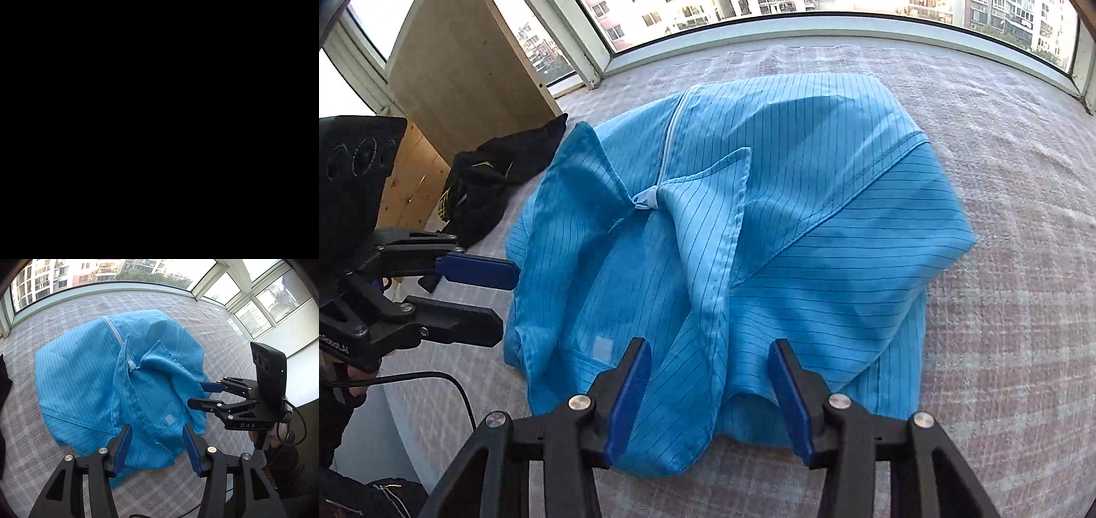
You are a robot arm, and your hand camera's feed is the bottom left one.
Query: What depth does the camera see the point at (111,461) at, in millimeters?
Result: approximately 70 millimeters
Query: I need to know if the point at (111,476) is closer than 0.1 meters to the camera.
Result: yes
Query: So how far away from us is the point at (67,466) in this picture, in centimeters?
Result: approximately 5.2 centimeters
